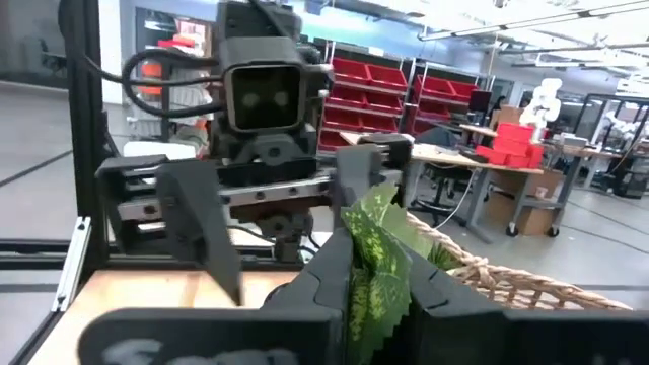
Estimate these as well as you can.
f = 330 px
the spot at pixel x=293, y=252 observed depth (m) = 0.70
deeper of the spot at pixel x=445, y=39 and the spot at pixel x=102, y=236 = spot at pixel x=445, y=39
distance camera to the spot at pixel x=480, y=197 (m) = 3.17
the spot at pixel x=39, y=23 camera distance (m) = 4.24
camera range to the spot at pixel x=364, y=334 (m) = 0.08
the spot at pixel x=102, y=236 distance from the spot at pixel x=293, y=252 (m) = 0.35
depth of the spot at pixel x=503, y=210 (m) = 3.36
